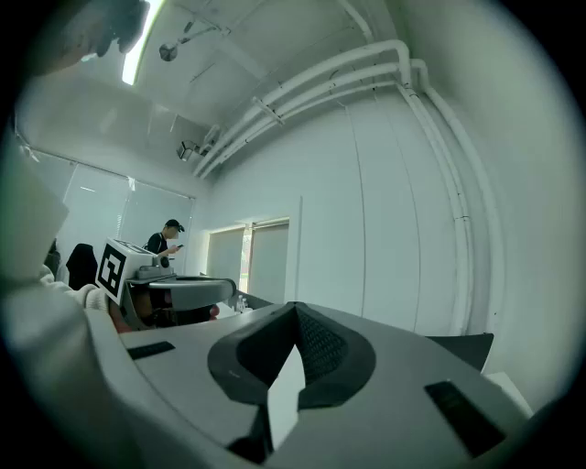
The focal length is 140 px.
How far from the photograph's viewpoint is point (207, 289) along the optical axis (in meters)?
0.141

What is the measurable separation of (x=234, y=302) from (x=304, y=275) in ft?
2.765

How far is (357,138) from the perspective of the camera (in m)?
0.903

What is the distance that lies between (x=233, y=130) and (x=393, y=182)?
69.55 inches

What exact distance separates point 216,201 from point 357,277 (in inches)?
96.41

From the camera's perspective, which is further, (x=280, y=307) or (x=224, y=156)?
(x=224, y=156)

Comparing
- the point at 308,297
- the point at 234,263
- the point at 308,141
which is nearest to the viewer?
the point at 308,297

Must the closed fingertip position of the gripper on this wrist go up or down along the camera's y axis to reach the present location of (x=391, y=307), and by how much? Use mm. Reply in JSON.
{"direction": "down", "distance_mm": 348}

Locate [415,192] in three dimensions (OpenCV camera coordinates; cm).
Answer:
(70.4, -24.4, 63.8)

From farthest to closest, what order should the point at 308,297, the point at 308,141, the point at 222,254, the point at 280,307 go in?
1. the point at 222,254
2. the point at 308,141
3. the point at 308,297
4. the point at 280,307

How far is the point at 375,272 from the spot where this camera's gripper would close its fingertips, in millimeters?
782

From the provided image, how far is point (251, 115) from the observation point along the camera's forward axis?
1.194 metres

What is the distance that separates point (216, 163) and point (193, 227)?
1.296 meters

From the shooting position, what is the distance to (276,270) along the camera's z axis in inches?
54.30

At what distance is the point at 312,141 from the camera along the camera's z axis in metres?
1.168

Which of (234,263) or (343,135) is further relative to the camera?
(234,263)

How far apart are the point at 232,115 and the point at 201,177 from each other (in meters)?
1.369

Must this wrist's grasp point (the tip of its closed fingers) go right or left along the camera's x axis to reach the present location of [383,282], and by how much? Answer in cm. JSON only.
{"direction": "right", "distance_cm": 50.3}

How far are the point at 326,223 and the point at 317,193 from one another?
0.860 feet

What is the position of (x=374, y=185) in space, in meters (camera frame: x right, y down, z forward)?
(0.512, -0.316, 0.793)

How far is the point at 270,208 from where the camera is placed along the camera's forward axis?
1.322 metres

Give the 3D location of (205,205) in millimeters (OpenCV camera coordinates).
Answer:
(-1817, -591, 2513)

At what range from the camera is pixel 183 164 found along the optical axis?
2.189m

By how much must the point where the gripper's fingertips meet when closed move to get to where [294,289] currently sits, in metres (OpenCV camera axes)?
(0.006, 0.349, 0.874)

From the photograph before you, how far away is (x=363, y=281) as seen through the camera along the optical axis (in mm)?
737

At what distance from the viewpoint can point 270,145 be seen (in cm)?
157.4

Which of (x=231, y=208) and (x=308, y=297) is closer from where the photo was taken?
(x=308, y=297)
